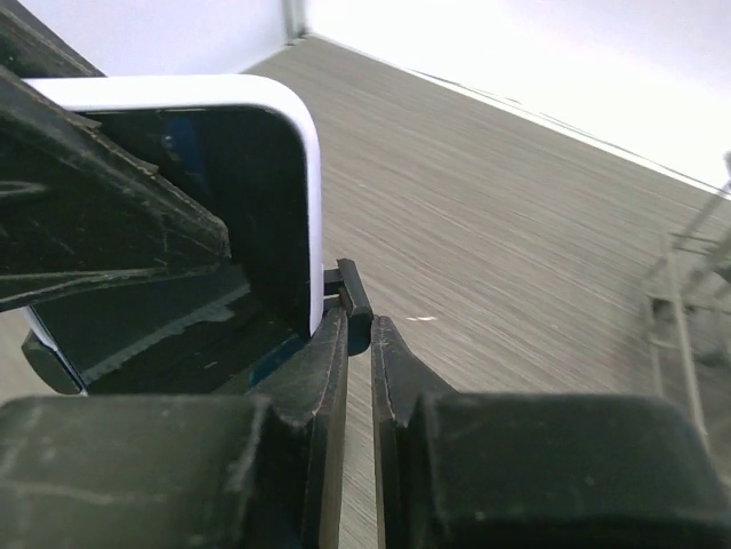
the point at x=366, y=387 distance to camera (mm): 344
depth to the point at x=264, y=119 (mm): 93
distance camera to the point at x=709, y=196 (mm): 477
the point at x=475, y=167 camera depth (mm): 504
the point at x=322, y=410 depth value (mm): 73
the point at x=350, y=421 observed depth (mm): 327
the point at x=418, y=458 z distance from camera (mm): 44
